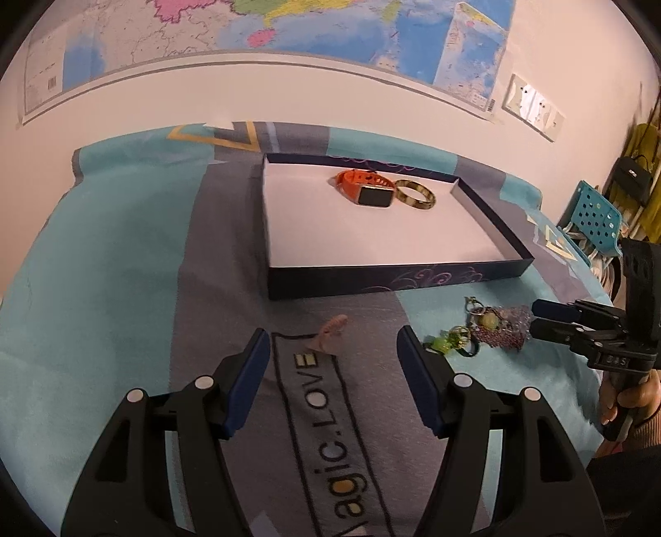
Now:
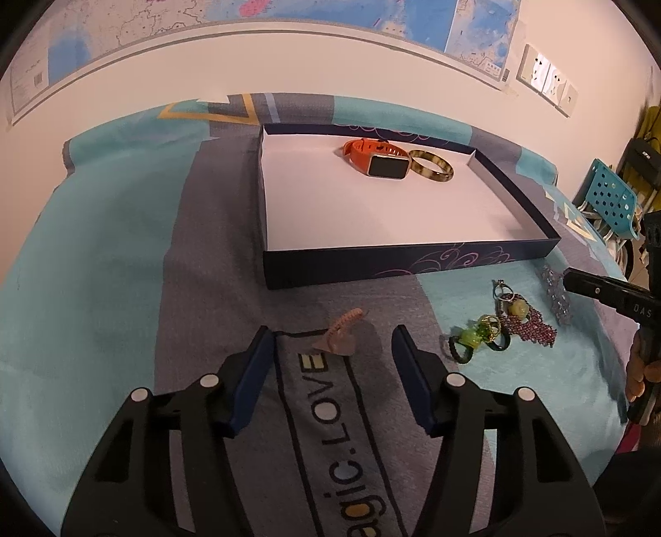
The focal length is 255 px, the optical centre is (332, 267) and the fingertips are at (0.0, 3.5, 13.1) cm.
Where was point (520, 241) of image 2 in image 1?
[494, 262]
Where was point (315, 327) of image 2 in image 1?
[308, 331]
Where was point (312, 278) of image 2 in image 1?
[307, 292]
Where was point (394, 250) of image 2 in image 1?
[378, 269]
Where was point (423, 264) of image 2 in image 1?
[401, 282]
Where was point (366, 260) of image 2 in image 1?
[353, 278]
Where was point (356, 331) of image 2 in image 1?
[342, 335]
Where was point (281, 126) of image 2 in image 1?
[281, 156]
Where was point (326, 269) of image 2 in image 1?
[319, 284]
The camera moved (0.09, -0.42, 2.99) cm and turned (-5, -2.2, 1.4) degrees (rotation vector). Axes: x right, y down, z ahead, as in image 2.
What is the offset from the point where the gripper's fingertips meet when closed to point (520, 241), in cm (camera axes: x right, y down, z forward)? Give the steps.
Match in image 1: (494, 262)
Lens distortion: too large to triangulate
Estimated depth ~ 16.9 cm
Right of the camera ~ 15.6 cm
Down from the camera ~ -2.1 cm
Offset = (right, down, depth) - fingertips = (15.6, -2.1, 16.9) - (0.0, 3.5, 13.1) = (15.6, -5.6, 3.8) cm
Would closing now pinch that exact spot? no
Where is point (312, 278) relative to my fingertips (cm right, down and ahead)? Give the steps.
Match in image 1: (307, 292)
Lens distortion: small
With the camera's turn undone = (307, 292) rotated by (5, 2.2, -1.4) degrees = (317, 270)
Parallax in y = 270 - 278 = -8 px, too small to triangulate
Estimated depth ~ 14.3 cm
Right of the camera = (x - centre x) * depth / focal length = (312 - 332) * 14.3 / 255 = -1.1 cm
Down from the camera = (y - centre y) * depth / focal length = (278 - 267) * 14.3 / 255 = 0.6 cm
Offset = (right, down, depth) - fingertips = (-1.1, 0.6, 14.3) - (0.0, 3.5, 13.1) = (-1.1, -2.9, 1.2) cm
Would closing now pinch that exact spot? no
